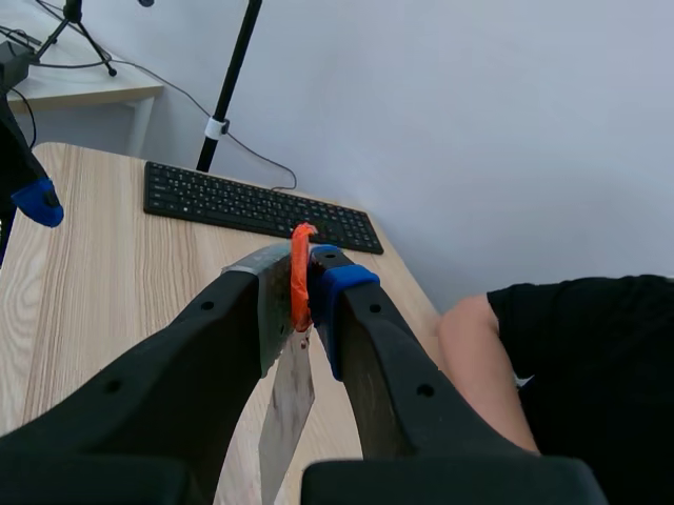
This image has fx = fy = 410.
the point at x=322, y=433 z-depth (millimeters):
428
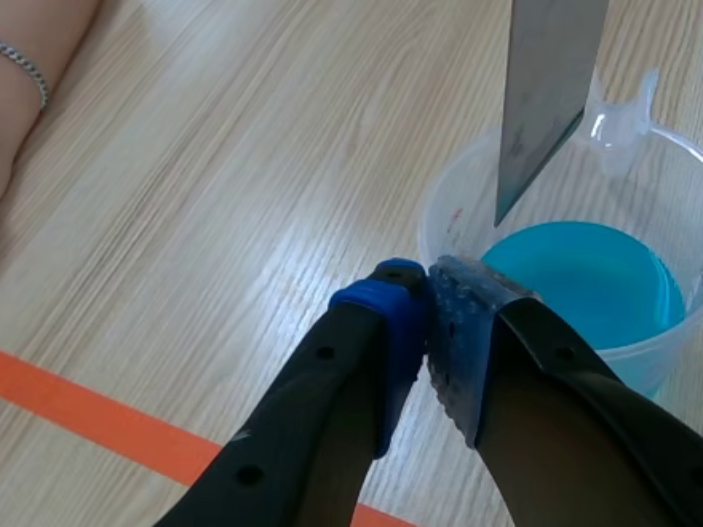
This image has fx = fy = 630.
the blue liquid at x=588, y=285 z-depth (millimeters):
243
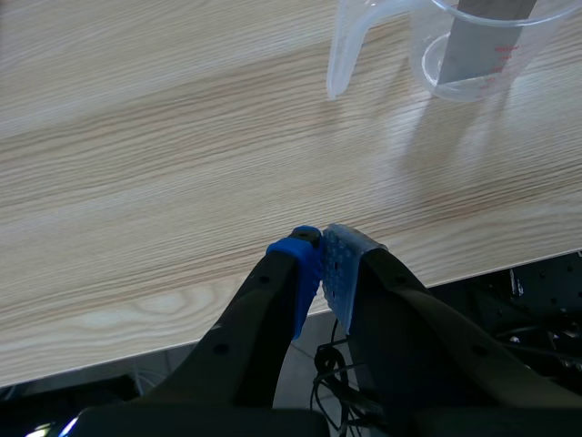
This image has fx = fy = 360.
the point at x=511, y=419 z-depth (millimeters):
45
